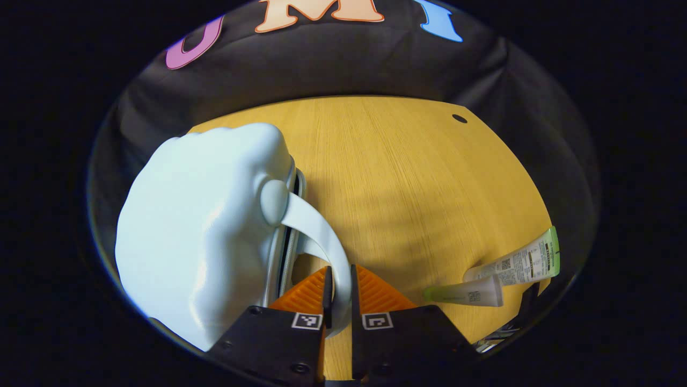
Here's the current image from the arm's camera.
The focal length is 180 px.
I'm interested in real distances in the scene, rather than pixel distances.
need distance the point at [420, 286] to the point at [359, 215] 13.6 cm
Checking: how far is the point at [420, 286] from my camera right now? 17.4 cm
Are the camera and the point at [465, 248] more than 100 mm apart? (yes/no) yes
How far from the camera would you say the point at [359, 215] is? 22.9 cm
